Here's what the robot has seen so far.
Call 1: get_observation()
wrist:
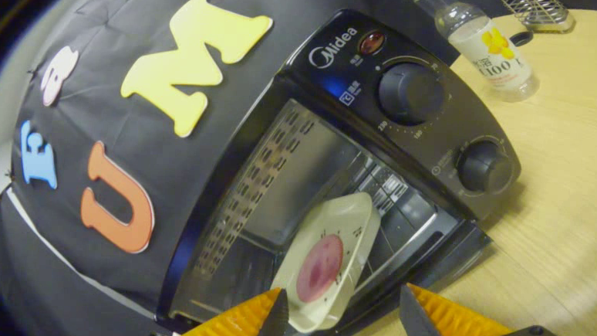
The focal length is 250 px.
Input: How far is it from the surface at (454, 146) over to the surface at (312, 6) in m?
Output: about 0.50 m
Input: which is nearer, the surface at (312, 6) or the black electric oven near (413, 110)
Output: the black electric oven near (413, 110)
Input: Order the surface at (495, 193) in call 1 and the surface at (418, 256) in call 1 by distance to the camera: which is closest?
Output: the surface at (495, 193) in call 1
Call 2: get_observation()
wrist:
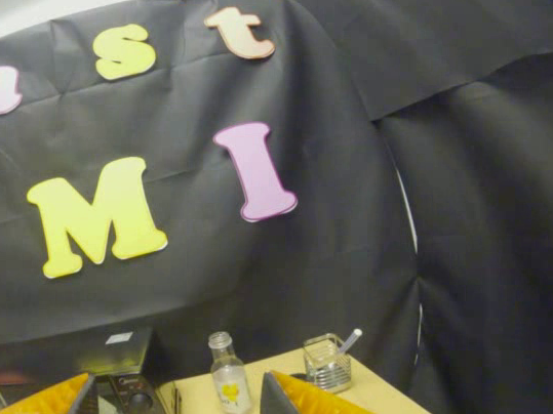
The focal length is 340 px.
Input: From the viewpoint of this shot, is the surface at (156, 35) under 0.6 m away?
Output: no
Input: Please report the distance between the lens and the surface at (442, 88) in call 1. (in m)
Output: about 0.11 m
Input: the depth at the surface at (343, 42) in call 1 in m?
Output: about 0.11 m
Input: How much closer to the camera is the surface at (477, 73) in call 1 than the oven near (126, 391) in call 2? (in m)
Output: 0.09 m
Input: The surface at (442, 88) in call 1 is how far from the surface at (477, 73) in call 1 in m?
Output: about 0.31 m
